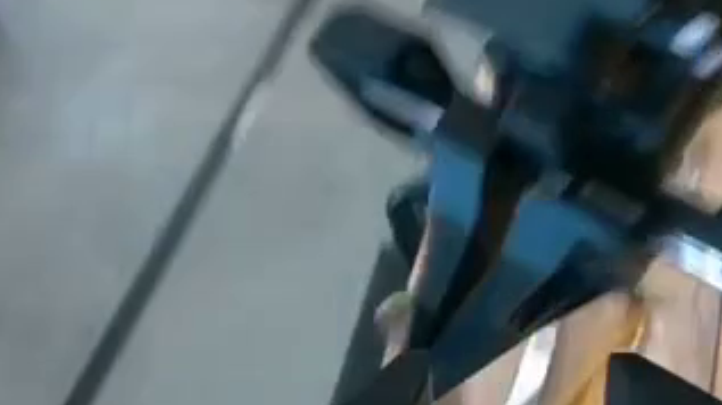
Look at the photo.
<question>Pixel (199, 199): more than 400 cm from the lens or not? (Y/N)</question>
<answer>N</answer>
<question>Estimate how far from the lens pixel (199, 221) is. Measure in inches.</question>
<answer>77 in</answer>
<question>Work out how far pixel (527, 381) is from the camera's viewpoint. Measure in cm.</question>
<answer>44 cm</answer>
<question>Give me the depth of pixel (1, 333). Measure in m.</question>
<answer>1.94 m</answer>
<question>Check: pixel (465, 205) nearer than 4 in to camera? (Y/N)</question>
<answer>N</answer>
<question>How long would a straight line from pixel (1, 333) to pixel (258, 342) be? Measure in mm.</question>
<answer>732 mm</answer>
